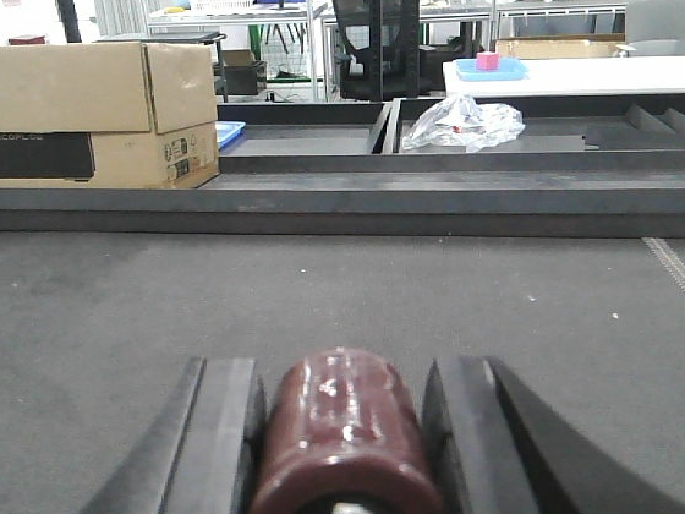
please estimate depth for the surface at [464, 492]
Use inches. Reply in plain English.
Its depth is about 3.2 in.

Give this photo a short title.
Gripper with a shiny dark red object

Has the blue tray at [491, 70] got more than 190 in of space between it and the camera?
No

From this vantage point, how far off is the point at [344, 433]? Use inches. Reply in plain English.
3.5 in.

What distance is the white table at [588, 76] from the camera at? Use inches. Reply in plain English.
About 71.8 in from the camera.

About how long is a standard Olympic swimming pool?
An Olympic swimming pool is 50 metres long.

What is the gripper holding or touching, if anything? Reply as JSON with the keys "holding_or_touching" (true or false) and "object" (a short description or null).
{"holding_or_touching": true, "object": "shiny dark red rounded object"}

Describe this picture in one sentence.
A gripper's two dark jaws close around a shiny dark red, rounded object above a dark grey surface, with a cardboard box, a crumpled plastic bag and workshop furniture in the background.

